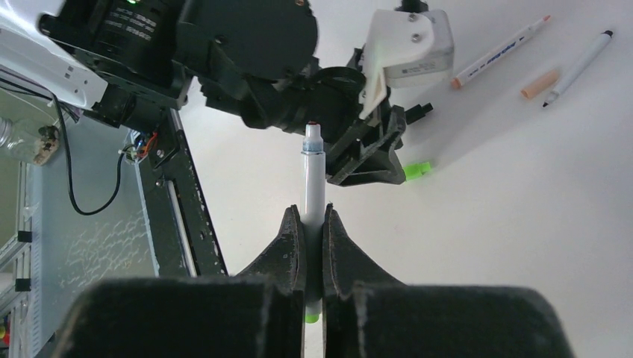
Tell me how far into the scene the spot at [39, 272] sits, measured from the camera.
0.69 m.
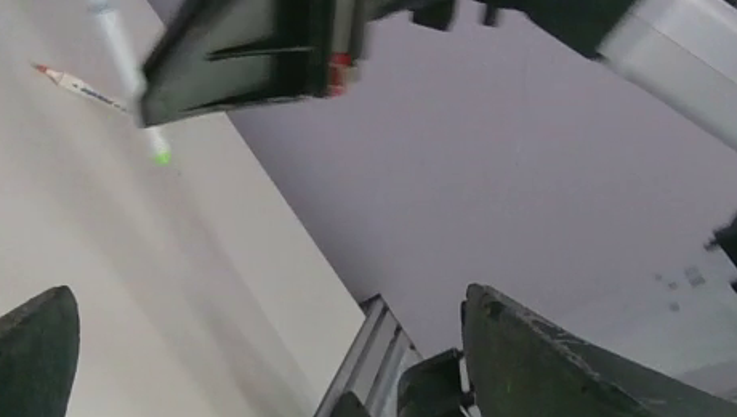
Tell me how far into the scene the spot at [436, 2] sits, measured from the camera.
0.36 m.
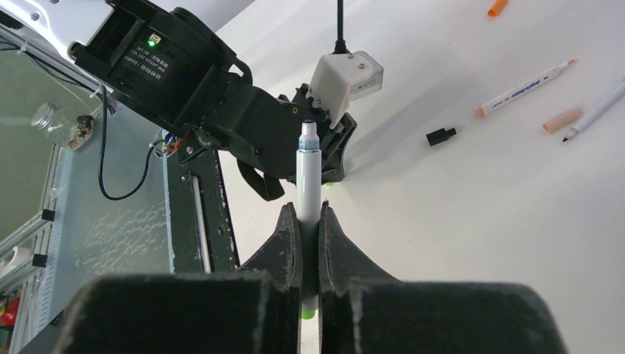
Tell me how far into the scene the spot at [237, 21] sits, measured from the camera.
0.74 m.
